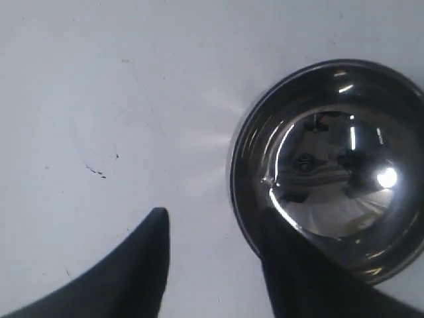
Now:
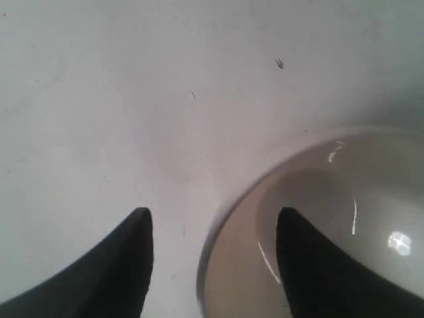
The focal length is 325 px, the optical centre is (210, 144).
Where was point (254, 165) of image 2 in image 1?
out of view
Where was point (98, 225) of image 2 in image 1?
out of view
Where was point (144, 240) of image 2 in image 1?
on the gripper
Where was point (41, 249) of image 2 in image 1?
out of view
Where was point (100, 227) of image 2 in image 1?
out of view
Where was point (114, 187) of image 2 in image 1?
out of view
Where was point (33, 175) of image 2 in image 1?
out of view
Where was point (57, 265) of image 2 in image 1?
out of view
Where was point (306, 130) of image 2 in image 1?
out of view
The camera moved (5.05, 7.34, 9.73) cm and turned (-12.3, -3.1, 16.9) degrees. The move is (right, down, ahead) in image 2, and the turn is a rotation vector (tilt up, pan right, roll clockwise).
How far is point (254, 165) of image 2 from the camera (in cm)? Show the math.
Match in image 1: out of view, so can't triangulate
Estimated depth: about 15.8 cm
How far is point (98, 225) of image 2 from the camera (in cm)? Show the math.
Match in image 1: out of view, so can't triangulate
Estimated depth: about 15.5 cm
